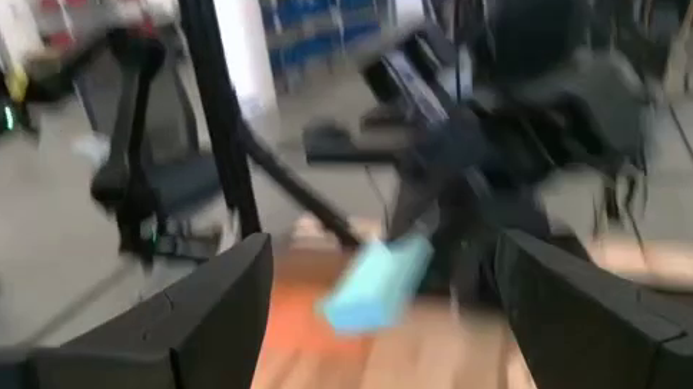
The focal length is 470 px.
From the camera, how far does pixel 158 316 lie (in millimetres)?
66

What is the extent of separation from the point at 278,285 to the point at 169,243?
26.1 centimetres

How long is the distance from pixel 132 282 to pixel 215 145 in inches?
75.48

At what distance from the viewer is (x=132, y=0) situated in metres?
4.061

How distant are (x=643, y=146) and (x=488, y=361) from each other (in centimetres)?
36.0

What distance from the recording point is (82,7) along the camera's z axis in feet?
12.932

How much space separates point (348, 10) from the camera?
4796mm

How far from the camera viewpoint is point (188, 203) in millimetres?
1888

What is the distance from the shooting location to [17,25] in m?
3.807

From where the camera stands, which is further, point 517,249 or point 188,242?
point 188,242

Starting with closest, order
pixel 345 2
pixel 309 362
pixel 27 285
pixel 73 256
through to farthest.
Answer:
pixel 309 362
pixel 27 285
pixel 73 256
pixel 345 2

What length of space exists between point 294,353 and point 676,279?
19.29 inches

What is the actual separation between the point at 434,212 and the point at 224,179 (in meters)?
0.474

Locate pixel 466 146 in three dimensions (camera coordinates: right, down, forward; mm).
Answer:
(65, -26, 251)

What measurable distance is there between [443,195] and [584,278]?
157 mm

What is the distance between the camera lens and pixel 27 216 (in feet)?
10.153

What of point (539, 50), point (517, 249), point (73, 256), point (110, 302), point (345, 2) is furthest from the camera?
point (345, 2)

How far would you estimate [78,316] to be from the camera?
206.2cm

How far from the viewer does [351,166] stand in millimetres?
1046

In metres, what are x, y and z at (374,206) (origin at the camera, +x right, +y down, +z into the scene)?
(0.157, 0.067, 2.644)

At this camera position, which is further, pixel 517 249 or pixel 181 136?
pixel 181 136

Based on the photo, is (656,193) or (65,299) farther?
(656,193)

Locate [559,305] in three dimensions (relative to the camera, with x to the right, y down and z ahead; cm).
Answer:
(3.6, 1.9, 8.1)
